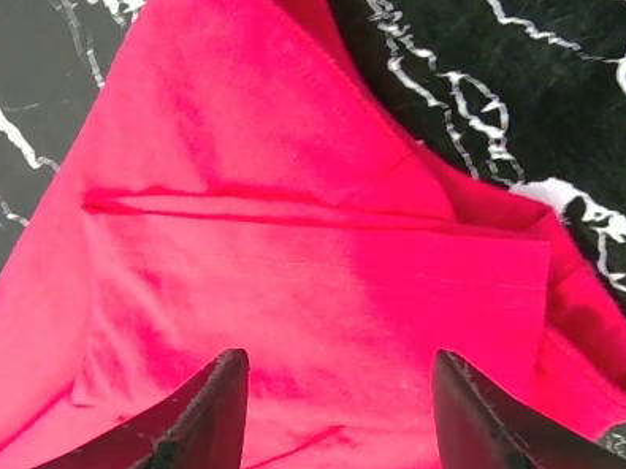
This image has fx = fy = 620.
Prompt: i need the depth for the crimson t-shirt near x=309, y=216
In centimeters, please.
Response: Roughly 22.6 centimeters.

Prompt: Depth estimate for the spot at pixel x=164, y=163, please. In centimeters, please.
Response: Roughly 25.2 centimeters.

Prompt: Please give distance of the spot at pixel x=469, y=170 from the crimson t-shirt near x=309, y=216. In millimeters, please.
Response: Roughly 58 millimeters.

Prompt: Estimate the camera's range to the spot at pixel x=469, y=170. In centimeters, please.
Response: Roughly 21.3 centimeters.

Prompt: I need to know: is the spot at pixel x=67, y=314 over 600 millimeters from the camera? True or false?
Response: False.

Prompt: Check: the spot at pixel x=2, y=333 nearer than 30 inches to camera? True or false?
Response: True.

